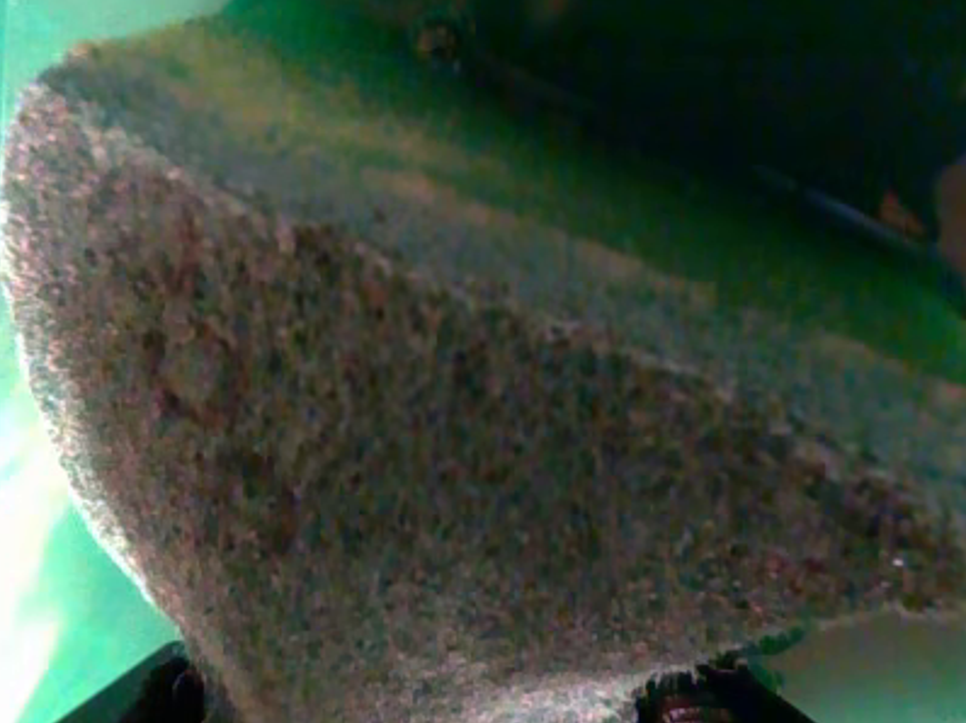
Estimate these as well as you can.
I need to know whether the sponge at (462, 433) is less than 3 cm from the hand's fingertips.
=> nope
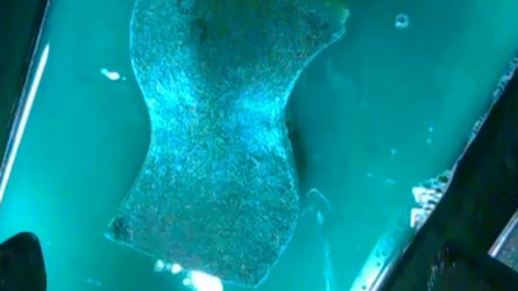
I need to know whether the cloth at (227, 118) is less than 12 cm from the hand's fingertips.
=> yep
